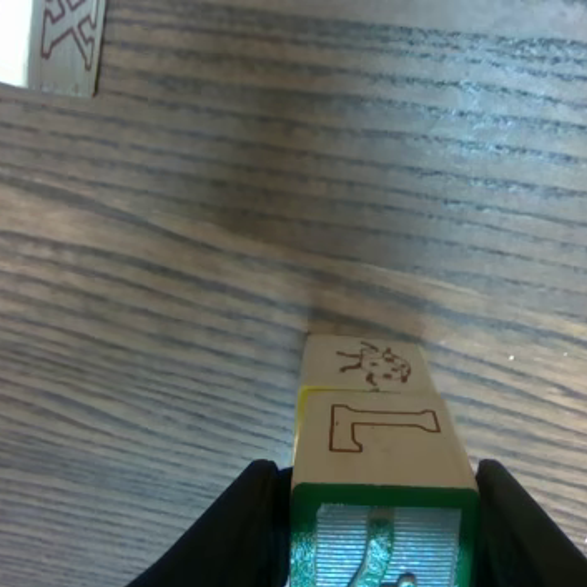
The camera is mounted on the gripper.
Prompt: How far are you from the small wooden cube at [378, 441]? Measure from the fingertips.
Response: 10 mm

